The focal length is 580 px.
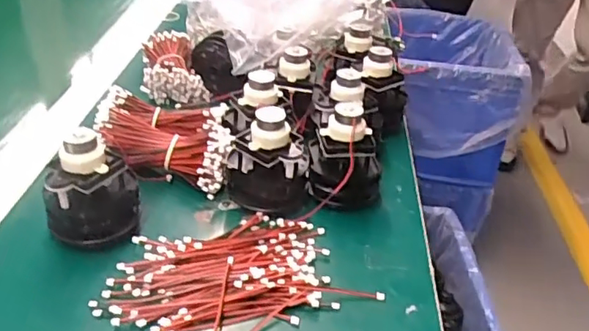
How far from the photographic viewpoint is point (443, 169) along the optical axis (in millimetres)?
1341

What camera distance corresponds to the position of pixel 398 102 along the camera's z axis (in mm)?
625

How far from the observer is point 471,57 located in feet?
5.207

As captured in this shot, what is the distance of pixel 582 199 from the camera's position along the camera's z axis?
73.80 inches

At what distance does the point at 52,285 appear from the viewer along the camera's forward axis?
16.10 inches

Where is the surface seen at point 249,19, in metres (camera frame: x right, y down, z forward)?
(-0.052, -0.170, 0.676)

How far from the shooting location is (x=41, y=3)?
1.444 meters

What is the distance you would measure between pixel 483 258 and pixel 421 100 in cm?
58.8

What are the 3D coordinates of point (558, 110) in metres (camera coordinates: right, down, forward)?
(0.960, -0.198, 2.111)

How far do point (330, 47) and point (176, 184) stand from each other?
0.263 meters

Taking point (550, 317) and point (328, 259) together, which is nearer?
point (328, 259)

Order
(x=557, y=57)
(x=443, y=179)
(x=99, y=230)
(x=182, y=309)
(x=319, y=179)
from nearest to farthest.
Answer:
(x=182, y=309), (x=99, y=230), (x=319, y=179), (x=443, y=179), (x=557, y=57)

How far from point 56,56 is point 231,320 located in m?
1.366

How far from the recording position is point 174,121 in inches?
21.59

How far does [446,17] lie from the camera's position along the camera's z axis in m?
1.625

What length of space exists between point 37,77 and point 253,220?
4.236ft

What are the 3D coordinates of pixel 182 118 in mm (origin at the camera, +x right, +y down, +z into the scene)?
(-105, -44, 547)

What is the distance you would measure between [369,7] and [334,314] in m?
0.548

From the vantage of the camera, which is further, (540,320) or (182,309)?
(540,320)

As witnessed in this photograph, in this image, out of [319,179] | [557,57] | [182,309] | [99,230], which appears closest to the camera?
[182,309]

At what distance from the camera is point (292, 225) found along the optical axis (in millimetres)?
471

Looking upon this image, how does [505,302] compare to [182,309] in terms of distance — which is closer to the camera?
[182,309]

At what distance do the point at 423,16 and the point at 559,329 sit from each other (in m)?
0.884
